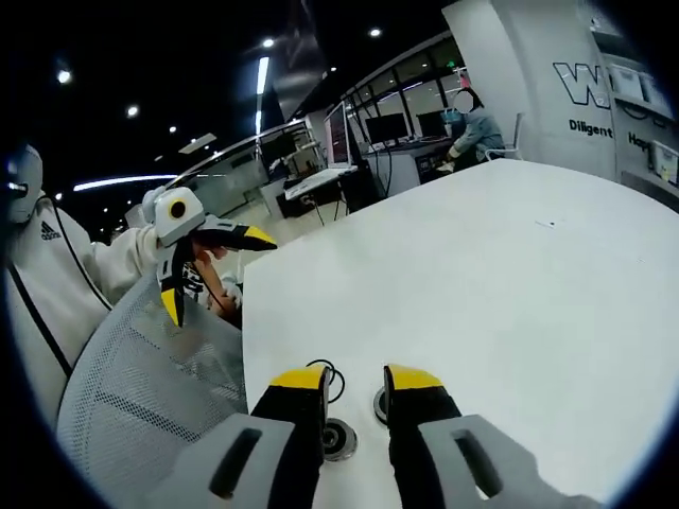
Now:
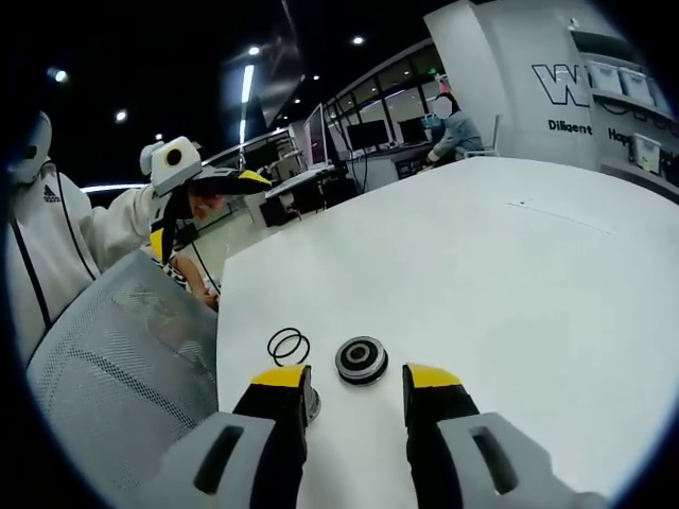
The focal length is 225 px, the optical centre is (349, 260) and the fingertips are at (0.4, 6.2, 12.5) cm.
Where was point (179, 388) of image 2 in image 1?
[208, 416]
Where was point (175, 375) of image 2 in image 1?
[204, 406]
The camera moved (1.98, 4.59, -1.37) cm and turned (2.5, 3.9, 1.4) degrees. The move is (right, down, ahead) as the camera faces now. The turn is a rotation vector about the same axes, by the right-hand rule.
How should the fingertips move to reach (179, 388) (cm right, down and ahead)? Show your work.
Match in image 1: (208, 416)
Lens distortion: too large to triangulate
Depth ≈ 16.8 cm
Right of the camera ≈ -19.2 cm
Down from the camera ≈ 14.6 cm
From the fingertips = (right, down, depth) - fingertips = (-19.2, 14.6, 16.8) - (0.4, 6.2, 12.5) = (-19.6, 8.4, 4.3) cm
Between the fingers? no
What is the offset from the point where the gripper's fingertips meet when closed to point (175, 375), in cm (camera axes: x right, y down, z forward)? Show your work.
Match in image 1: (204, 406)
Lens distortion: too large to triangulate
Depth ≈ 17.7 cm
Right of the camera ≈ -20.3 cm
Down from the camera ≈ 13.5 cm
From the fingertips = (right, down, depth) - fingertips = (-20.3, 13.5, 17.7) - (0.4, 6.2, 12.5) = (-20.7, 7.3, 5.2) cm
Between the fingers? no
